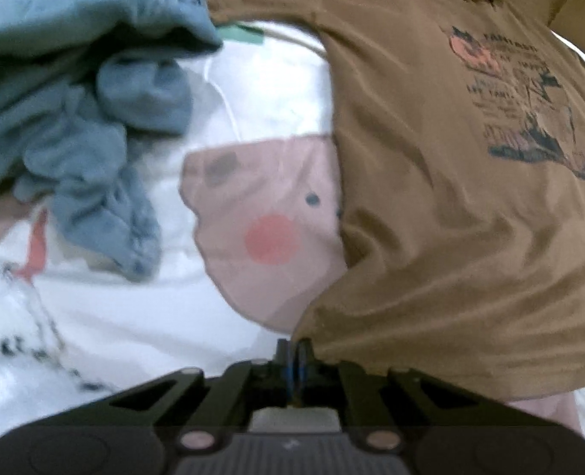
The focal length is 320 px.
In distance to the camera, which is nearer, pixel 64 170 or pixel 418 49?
pixel 64 170

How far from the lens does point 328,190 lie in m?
0.240

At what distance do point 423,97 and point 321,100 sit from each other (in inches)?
3.98

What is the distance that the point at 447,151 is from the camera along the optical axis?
25.0cm

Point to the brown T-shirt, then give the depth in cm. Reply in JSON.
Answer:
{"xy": [465, 228], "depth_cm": 22.5}

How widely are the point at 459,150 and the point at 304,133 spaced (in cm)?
14.1

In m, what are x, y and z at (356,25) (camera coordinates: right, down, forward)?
(0.072, -0.248, 0.299)

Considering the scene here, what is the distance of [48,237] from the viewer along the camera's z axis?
0.220 metres

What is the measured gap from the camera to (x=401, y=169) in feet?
0.792

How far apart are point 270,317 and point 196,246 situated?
75 millimetres

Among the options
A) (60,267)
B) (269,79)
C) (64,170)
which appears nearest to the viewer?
(64,170)

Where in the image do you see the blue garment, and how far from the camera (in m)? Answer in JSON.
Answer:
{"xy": [72, 112], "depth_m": 0.170}

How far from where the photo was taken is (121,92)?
0.178 meters

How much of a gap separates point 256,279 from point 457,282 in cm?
14.7

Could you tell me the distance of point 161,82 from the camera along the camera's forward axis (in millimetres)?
205

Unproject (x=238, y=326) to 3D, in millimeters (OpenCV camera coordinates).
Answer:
(-37, 60, 207)

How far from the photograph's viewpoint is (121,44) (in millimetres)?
168

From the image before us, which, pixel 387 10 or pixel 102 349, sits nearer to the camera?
pixel 102 349

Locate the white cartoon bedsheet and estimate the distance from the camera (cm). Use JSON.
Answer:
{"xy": [123, 313], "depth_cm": 20.1}

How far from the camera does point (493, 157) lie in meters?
0.253
